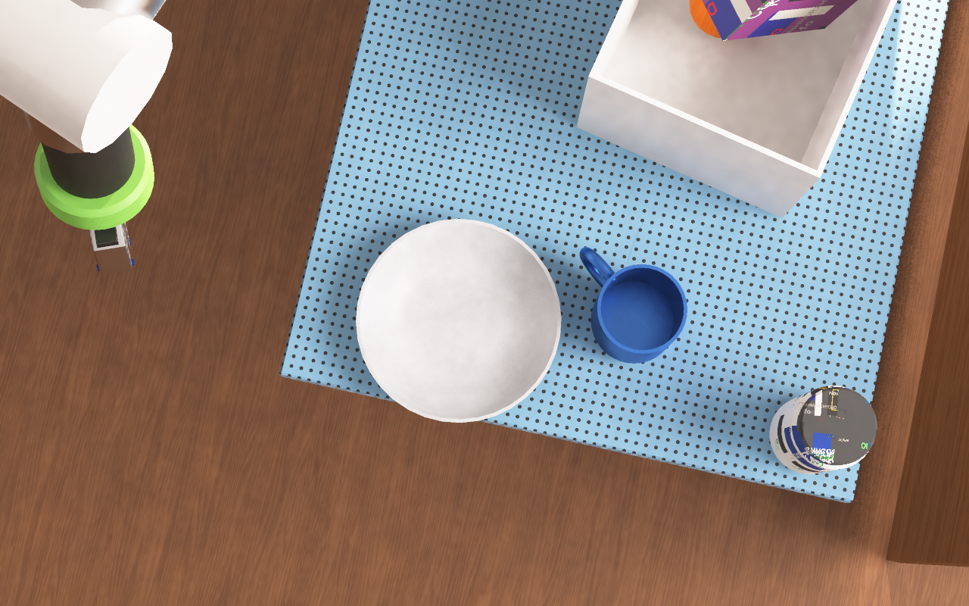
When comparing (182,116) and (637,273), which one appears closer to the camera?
(637,273)

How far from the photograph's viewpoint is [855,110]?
153.0 cm

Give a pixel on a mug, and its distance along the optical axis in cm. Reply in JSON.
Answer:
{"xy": [634, 309], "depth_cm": 150.1}

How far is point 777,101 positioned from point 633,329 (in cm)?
24.5

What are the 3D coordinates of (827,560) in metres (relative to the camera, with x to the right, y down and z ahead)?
(0.458, 0.344, 2.281)

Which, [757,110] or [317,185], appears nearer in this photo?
[757,110]

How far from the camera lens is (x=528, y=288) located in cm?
149.2

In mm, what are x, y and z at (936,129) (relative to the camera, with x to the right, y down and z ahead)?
(625, -241, 2362)

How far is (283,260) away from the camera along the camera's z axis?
2.334 meters

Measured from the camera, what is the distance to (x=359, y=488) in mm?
2292

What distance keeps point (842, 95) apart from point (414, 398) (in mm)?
442

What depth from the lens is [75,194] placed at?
1.062 m

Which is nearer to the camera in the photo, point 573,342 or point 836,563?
point 573,342

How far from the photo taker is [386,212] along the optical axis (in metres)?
1.516

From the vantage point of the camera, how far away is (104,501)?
228.8 cm

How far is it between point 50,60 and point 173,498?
1.455 meters

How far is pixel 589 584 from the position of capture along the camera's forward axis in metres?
2.276

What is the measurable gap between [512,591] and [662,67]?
959 mm
